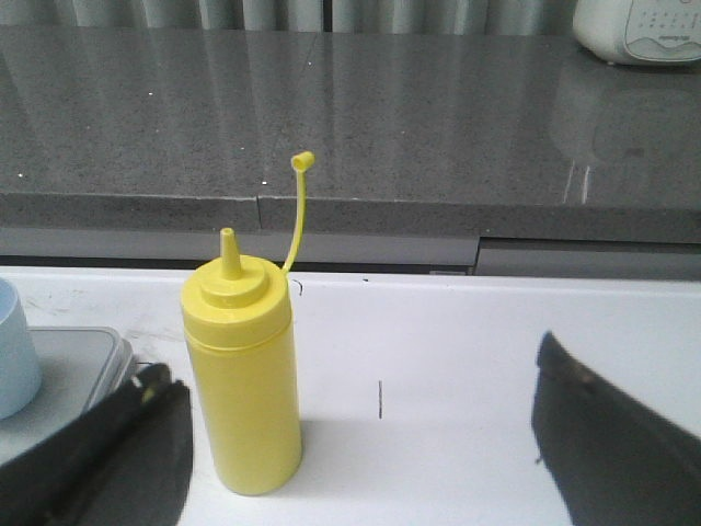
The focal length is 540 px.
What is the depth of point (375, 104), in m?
0.723
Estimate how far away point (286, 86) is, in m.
0.784
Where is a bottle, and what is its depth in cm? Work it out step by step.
Location: (234, 300)
Opposite edges: (184, 319), (291, 324)
Apparent span = √((291 − 184)² + (324 − 319)²) = 107 px
True span ≈ 6.0 cm
Depth = focal length × true span ÷ apparent span = 540 × 6.0 ÷ 107 = 30.3 cm
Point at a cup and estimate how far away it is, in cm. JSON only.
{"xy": [20, 373], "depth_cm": 37.9}
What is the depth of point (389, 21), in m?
1.083
